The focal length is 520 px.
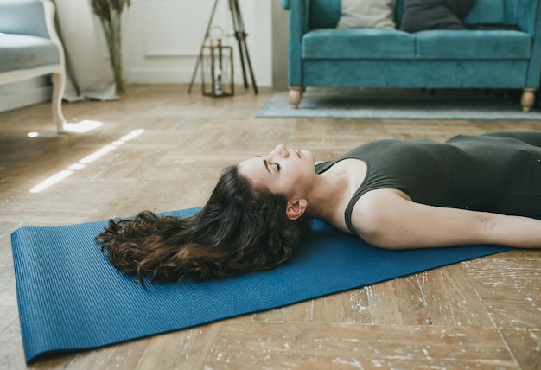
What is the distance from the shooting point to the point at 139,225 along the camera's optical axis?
4.28 feet

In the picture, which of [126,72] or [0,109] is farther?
[126,72]

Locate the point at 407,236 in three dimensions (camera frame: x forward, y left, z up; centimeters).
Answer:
(121, -32, -12)

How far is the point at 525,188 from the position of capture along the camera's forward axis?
1.40 metres

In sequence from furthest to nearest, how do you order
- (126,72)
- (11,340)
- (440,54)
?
1. (126,72)
2. (440,54)
3. (11,340)

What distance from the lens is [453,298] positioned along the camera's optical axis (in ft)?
3.47

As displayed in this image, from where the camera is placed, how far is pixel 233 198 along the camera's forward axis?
1.19 metres

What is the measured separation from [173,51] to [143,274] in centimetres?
391

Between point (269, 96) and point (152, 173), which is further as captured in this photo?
point (269, 96)

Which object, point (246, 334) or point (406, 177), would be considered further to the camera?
point (406, 177)

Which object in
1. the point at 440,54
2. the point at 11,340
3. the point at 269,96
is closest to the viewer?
the point at 11,340

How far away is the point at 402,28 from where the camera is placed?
11.2 ft

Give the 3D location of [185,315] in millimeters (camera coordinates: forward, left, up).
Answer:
(1001, 165, -252)

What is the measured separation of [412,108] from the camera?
346cm

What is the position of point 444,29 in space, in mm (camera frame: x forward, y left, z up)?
(3275, -1103, 982)

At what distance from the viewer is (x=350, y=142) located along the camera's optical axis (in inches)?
96.7

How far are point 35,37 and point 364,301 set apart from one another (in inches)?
90.0

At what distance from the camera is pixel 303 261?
1.23 metres

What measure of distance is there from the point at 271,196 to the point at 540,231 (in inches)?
25.7

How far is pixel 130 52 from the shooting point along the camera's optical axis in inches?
189

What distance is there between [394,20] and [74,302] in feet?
10.3

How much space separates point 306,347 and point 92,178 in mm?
1323

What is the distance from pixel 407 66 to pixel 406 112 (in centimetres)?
28
